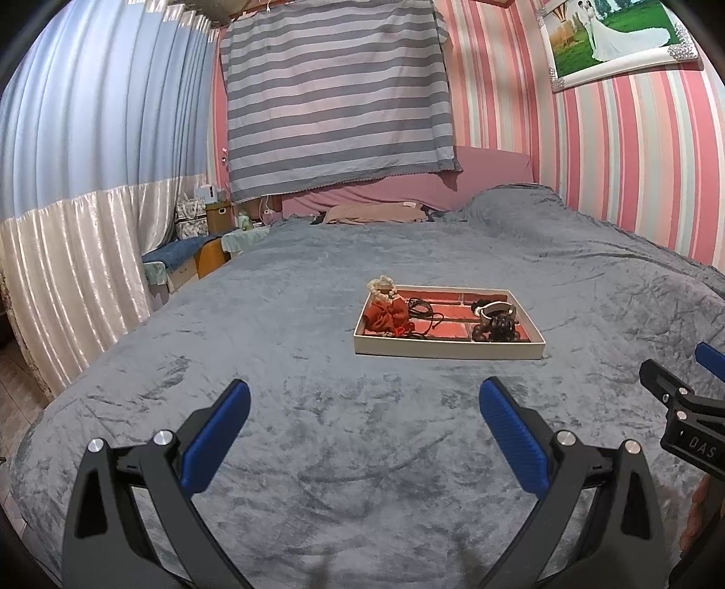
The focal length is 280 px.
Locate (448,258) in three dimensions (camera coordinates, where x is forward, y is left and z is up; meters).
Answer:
(0.942, -0.300, 0.134)

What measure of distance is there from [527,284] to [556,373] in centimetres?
41.5

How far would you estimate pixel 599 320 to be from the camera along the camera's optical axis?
457 millimetres

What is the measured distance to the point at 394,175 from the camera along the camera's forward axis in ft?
6.16

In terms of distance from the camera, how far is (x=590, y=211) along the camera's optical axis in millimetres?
1212

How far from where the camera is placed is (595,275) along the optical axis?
592 mm

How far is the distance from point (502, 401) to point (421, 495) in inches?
7.92

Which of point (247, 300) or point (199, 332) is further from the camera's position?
point (247, 300)

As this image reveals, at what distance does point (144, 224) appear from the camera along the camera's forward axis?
4.913ft

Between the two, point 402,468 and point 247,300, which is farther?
point 247,300

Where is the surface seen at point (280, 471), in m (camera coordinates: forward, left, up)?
(0.253, 0.091, -0.190)

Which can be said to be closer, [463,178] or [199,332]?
[199,332]

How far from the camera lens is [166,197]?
159.1 cm

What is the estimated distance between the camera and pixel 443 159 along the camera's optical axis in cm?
172.3

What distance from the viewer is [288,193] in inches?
77.43

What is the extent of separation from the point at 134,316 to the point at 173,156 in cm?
121.8

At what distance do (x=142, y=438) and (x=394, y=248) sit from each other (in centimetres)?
101.1

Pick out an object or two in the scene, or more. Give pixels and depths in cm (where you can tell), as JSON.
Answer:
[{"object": "watch-like band", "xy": [496, 308]}, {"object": "shallow cream tray", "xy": [446, 350], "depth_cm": 42.5}, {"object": "curtain", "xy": [59, 253]}, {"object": "pale bead bracelet", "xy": [380, 287]}, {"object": "red fabric pouch", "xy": [385, 315], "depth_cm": 52.1}, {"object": "pink headboard", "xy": [490, 167], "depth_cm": 181.2}]
